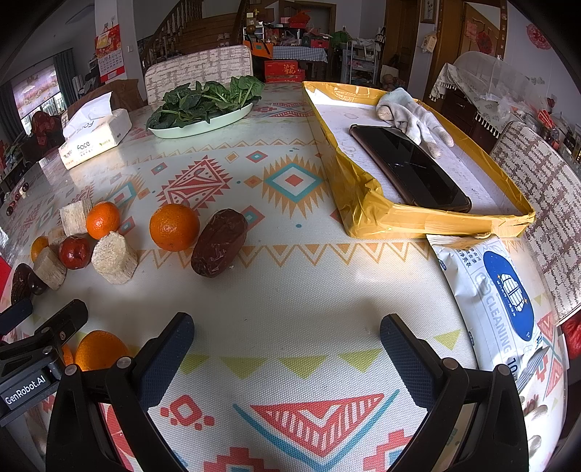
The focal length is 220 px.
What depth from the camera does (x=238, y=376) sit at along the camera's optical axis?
96mm

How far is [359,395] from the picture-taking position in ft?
0.293

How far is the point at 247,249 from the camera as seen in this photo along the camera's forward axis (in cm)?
14.2

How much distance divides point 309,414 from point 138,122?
53.4 cm

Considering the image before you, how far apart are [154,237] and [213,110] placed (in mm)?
191

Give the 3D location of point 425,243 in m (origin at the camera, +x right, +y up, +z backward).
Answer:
(0.104, 0.006, -0.145)

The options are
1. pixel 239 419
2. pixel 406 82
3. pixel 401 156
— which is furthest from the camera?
pixel 406 82

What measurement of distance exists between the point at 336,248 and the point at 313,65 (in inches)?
113.73

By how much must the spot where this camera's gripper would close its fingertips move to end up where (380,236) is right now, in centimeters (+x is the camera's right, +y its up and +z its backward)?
(6.2, 4.6, -1.4)

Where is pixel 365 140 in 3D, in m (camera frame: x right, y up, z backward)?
(0.085, 0.119, -0.209)

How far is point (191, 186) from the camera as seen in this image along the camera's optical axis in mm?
183

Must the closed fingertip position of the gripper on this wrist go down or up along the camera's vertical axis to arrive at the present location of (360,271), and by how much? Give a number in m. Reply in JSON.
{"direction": "up", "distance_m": 0.024}

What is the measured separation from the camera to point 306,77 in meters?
2.197

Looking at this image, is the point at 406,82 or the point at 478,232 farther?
the point at 406,82

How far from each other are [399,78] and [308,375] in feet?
11.472

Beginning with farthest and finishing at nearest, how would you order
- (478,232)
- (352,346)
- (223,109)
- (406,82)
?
1. (406,82)
2. (223,109)
3. (478,232)
4. (352,346)

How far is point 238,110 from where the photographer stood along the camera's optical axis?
0.819 ft

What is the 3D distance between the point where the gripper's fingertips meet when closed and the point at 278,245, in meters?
0.043

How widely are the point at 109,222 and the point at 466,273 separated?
0.849ft

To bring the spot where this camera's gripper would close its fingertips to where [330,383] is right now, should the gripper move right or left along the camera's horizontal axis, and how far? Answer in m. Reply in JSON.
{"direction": "right", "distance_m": 0.020}

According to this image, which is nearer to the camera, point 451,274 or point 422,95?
point 451,274

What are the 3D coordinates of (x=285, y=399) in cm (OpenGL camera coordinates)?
(-0.1, -7.1, -9.0)

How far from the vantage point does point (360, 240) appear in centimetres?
14.7

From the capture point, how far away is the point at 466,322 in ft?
0.337

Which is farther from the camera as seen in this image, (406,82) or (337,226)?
(406,82)

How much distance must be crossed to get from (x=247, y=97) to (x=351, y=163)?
0.716 feet

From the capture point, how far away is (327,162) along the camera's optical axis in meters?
0.175
